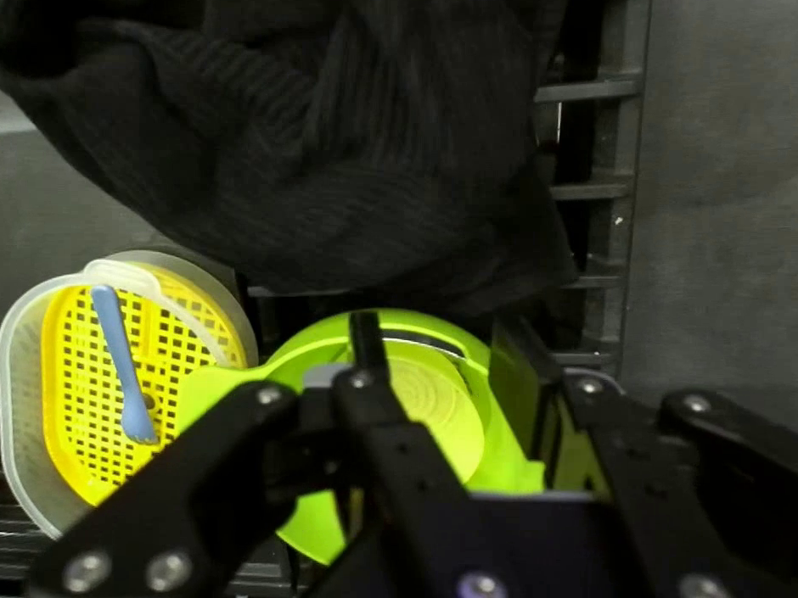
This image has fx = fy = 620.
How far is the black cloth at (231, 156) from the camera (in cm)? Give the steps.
Real size: about 24.4 cm
Edge pixels: (62, 156), (535, 156)
Size in pixels = 535 - 62 = 473 px
Depth = focal length * real size / size in pixels = 620 * 24.4 / 473 = 32.0 cm
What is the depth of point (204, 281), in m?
0.440
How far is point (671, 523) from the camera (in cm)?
8.1
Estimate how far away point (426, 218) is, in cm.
31.8
